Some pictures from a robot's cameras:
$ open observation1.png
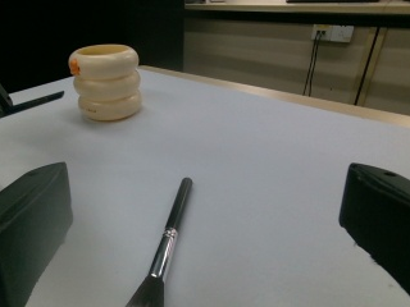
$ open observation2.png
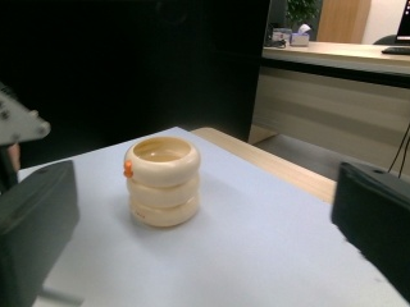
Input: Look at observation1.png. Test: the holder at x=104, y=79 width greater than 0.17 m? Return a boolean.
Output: false
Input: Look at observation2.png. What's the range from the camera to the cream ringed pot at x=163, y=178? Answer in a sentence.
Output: I'd estimate 0.335 m.
